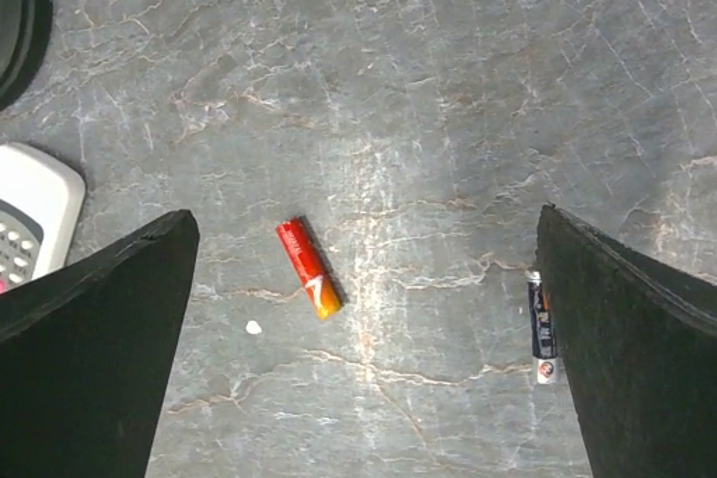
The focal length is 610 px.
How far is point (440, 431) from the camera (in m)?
0.245
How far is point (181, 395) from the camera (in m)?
0.287
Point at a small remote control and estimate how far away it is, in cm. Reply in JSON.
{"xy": [32, 189], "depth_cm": 29.3}
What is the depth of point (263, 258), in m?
0.269
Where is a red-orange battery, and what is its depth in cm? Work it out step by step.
Position in the image: (291, 231)
Opposite edges: (287, 221), (332, 313)
Apparent span = sqrt((332 - 287)^2 + (313 - 221)^2) = 102 px
True span ≈ 4.2 cm
Distance = focal length * true span / apparent span = 610 * 4.2 / 102 = 25.1 cm
